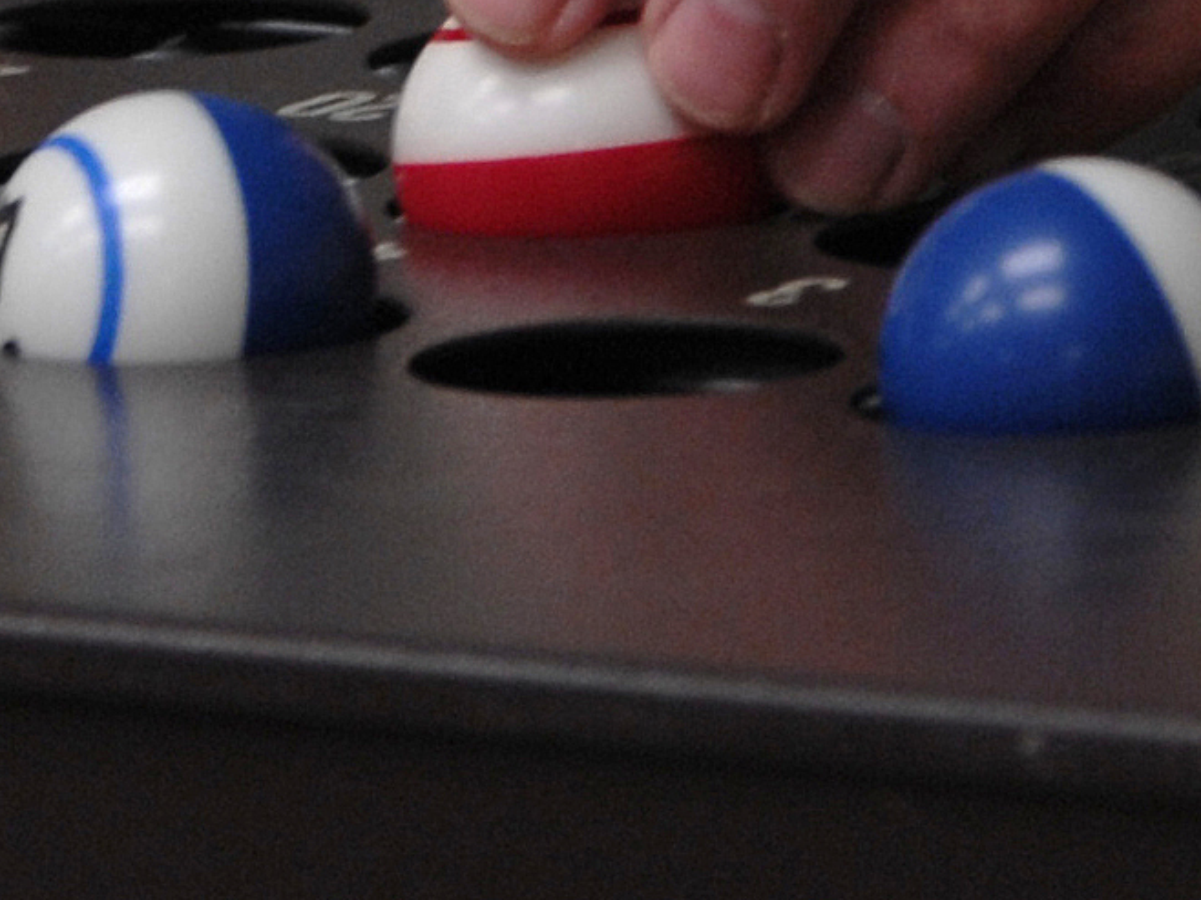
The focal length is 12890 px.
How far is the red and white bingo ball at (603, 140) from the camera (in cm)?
126.5
